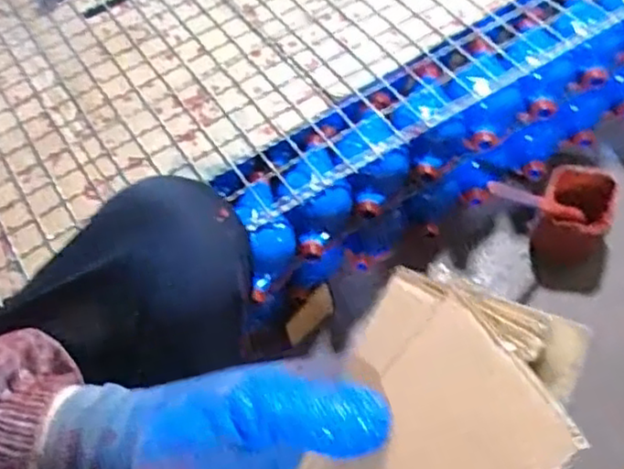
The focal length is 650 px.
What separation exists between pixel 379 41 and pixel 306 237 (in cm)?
28.5

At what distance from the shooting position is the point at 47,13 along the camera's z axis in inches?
34.14

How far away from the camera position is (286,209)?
2.281ft

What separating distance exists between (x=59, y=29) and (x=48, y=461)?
2.373ft

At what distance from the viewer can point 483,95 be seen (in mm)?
787

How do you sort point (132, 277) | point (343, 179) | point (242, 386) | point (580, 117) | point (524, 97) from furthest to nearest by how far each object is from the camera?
point (580, 117) → point (524, 97) → point (343, 179) → point (132, 277) → point (242, 386)

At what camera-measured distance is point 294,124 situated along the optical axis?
756 millimetres

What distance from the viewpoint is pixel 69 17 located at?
0.858 metres

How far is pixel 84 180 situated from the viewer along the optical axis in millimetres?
710

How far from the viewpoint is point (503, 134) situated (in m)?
0.851

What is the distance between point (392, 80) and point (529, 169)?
231 mm

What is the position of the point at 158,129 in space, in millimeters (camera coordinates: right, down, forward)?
(-183, -125, 749)

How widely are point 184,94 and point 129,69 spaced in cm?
8.9

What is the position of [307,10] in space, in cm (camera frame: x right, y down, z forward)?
(-0.8, -29.9, 85.6)

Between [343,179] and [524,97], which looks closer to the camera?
[343,179]

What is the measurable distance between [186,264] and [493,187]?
441 millimetres

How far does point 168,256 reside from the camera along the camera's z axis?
38.1 cm

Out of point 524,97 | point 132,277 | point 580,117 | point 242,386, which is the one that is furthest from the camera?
point 580,117

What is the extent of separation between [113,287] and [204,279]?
0.054 metres

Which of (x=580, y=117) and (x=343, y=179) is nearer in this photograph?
(x=343, y=179)

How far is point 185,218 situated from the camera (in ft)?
1.278

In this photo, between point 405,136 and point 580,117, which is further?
point 580,117

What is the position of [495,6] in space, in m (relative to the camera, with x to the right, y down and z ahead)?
(0.231, -0.293, 0.850)
